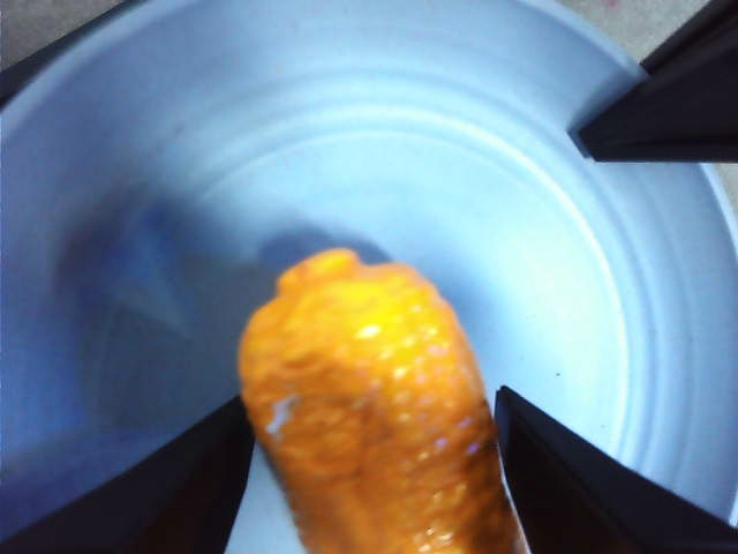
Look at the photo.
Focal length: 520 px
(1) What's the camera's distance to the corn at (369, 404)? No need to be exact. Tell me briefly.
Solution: The corn at (369, 404) sits 10 cm from the camera.
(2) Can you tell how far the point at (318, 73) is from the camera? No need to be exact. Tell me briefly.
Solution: The point at (318, 73) sits 14 cm from the camera.
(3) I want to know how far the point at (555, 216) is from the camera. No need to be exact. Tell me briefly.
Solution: Looking through the camera, the point at (555, 216) is about 17 cm away.
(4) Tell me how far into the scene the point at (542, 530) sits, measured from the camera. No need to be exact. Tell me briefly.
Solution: The z-distance from the camera to the point at (542, 530) is 10 cm.
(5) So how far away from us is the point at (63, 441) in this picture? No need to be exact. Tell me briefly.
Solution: The point at (63, 441) appears at a camera distance of 13 cm.
